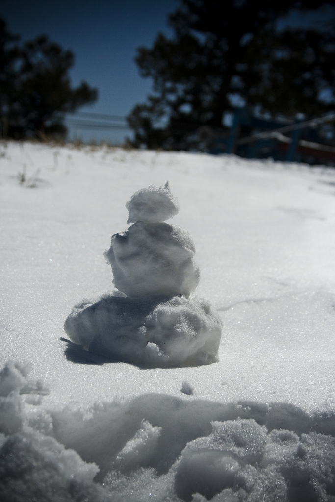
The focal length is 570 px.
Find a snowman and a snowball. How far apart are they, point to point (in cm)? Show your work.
Snowman: pixel (150, 293), depth ~ 74.9 cm
Snowball: pixel (147, 330), depth ~ 69.8 cm
Offset across the image ~ 4.1 cm
Depth offset = 74.9 - 69.8 = 5.1 cm
Distance = sqrt(offset across the image**2 + depth offset**2) = sqrt(4.1**2 + 5.1**2) = 6.5 cm
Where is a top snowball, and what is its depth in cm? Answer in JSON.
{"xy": [152, 205], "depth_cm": 73.5}
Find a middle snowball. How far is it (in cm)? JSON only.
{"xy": [153, 260], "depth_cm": 73.1}
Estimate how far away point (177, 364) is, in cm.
70.9
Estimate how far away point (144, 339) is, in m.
0.696
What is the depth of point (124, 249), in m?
0.735
